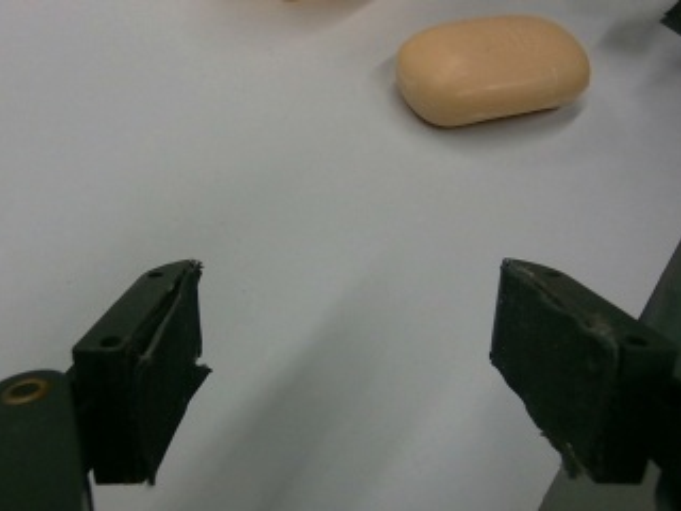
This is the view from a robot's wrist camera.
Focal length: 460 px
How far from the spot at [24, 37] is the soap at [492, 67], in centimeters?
About 23.5 cm, straight-line.
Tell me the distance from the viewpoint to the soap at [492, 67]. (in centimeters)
Its depth is about 21.8 cm.
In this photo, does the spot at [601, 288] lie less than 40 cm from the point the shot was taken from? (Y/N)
Y.
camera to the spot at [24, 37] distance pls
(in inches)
Its depth is about 8.9 in.
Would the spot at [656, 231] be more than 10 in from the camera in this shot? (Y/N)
N.
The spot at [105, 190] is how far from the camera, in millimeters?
Looks like 181 mm.
